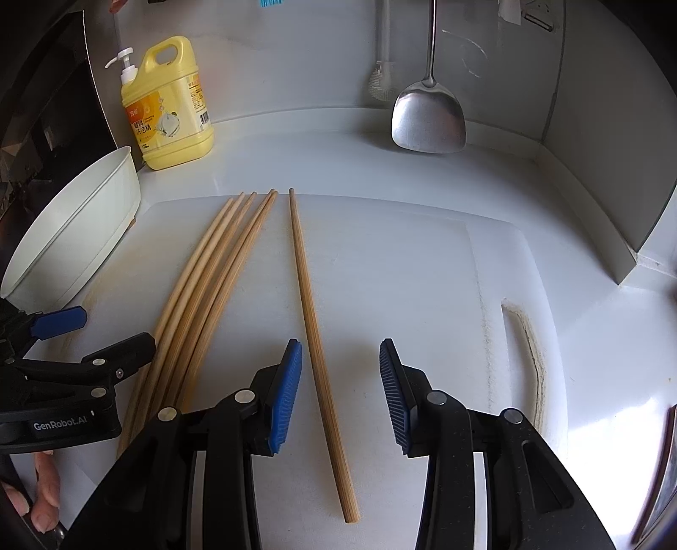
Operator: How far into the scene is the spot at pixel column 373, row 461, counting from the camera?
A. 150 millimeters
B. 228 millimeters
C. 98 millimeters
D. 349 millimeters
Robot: C. 98 millimeters
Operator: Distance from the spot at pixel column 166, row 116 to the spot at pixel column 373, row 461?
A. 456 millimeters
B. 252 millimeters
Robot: A. 456 millimeters
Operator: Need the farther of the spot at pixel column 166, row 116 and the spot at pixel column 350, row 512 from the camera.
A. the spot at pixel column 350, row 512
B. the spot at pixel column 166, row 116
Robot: B. the spot at pixel column 166, row 116
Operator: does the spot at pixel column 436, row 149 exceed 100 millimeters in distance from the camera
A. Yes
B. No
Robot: A. Yes
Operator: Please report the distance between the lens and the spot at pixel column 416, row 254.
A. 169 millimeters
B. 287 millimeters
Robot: A. 169 millimeters
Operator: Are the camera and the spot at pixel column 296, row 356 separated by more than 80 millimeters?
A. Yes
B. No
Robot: A. Yes
